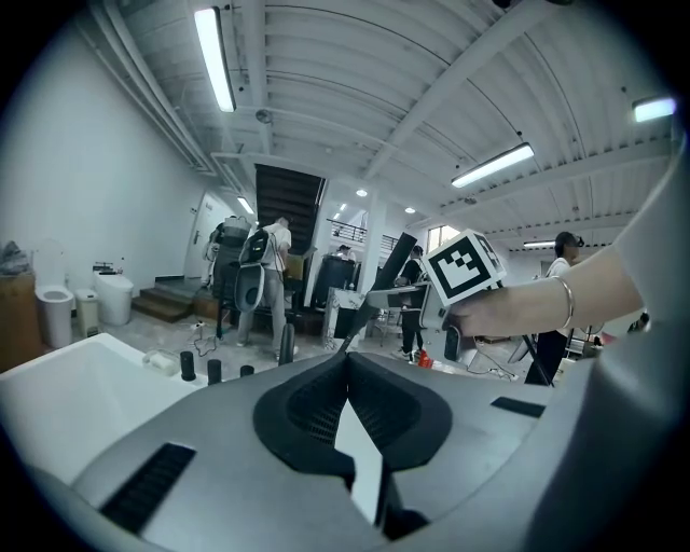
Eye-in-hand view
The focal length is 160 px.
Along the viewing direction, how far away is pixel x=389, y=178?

3.16 metres

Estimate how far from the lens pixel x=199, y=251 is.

3.64 metres

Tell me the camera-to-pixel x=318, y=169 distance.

2.84 metres

